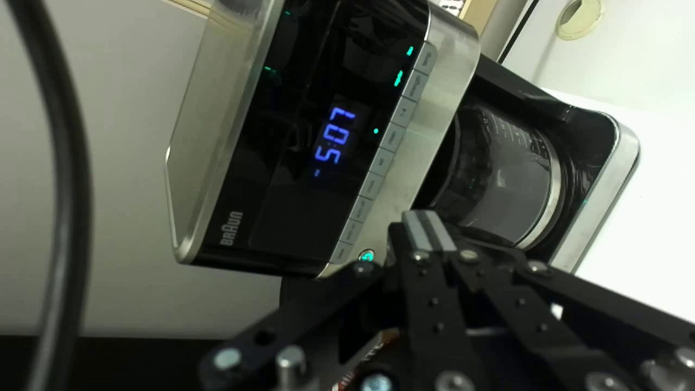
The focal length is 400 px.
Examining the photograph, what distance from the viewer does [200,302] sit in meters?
0.612

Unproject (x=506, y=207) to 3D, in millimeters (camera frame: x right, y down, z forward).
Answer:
(139, 9, 349)

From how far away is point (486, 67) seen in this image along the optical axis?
333mm

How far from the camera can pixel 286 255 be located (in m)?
0.252

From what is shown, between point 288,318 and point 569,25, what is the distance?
0.687 m

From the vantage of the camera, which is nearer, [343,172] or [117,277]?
[343,172]

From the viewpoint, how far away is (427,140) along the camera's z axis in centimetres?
25.3

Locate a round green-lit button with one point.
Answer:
(367, 255)

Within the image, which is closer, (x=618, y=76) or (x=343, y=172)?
(x=343, y=172)

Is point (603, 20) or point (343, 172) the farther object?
point (603, 20)

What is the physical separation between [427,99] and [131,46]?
14.19 inches

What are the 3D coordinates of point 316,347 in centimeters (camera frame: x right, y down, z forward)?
(-0.8, 3.6, 9.6)

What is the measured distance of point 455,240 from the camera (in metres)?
0.144

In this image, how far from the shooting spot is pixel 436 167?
0.315 m

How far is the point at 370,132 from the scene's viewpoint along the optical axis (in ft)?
0.777

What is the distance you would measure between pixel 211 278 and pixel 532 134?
482 mm

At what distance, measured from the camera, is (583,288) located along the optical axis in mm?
113

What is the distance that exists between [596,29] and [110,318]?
0.806m
